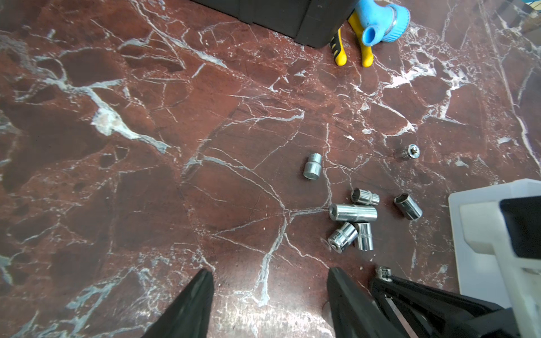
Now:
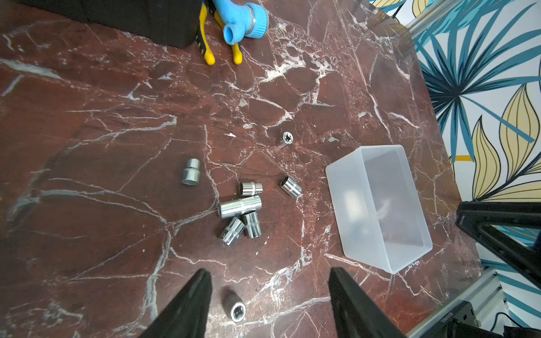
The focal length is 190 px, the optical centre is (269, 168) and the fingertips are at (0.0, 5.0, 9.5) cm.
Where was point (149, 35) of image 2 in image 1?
[294, 35]
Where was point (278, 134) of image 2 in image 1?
[398, 146]
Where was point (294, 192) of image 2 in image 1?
[413, 214]
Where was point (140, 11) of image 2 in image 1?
[298, 13]
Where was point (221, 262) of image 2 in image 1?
[325, 264]
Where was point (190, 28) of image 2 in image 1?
[333, 30]
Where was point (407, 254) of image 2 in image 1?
out of view
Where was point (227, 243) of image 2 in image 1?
[340, 246]
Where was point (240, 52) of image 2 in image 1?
[371, 55]
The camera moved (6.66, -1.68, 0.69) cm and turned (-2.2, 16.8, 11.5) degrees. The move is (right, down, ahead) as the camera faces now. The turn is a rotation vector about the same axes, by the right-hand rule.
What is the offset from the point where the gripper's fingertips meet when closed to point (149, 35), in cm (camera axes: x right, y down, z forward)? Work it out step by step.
Same point in image 1: (294, 35)
Lens distortion: small
Corrected for the turn = (294, 35) rotated by (2.2, -16.8, -11.5) degrees = (209, 23)
Disparity in x = 209 - 149 = 60 px
Pixels from centre = 209 - 269 = -60 px
Depth = (focal length · move right - pixels from centre · move ahead) / disparity = (190 · 6.66 - (-60) · 0.69) / 60 = (1265.4 - (-41.4)) / 60 = 1306.8 / 60 = 21.8 cm
Right of the camera ≈ -13.8 cm
Down from the camera ≈ -14.3 cm
From the fingertips = (right, down, depth) - fingertips = (-13.8, -14.3, 21.8) - (0.0, 5.0, 9.5) = (-13.8, -19.3, 12.3) cm
Is that point where the fingertips would close? no
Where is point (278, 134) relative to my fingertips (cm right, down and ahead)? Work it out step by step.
Same point in image 1: (398, 146)
Lens distortion: small
Corrected for the turn = (398, 146) rotated by (2.2, -16.8, -11.5) degrees = (323, 125)
Disparity in x = 323 - 278 = 45 px
Pixels from centre = 323 - 269 = 54 px
Depth = (focal length · move right - pixels from centre · move ahead) / disparity = (190 · 6.66 - 54 · 0.69) / 45 = (1265.4 - 37.26) / 45 = 1228.14 / 45 = 27.3 cm
Right of the camera ≈ 1.4 cm
Down from the camera ≈ -4.5 cm
From the fingertips = (right, down, depth) - fingertips = (1.4, -4.5, 27.3) - (0.0, 5.0, 9.5) = (1.4, -9.5, 17.8) cm
Is that point where the fingertips would close? no
